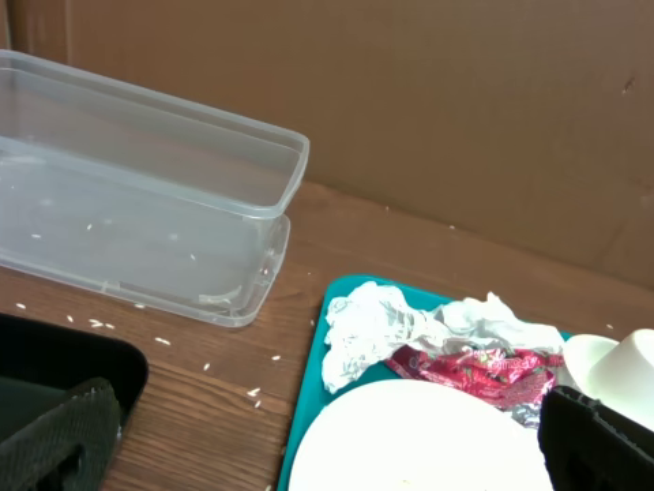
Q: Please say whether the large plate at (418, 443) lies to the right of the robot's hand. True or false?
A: true
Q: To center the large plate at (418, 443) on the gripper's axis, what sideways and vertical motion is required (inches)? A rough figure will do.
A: right by 2 inches, down by 7 inches
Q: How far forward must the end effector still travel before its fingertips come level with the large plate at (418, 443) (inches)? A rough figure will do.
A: about 5 inches
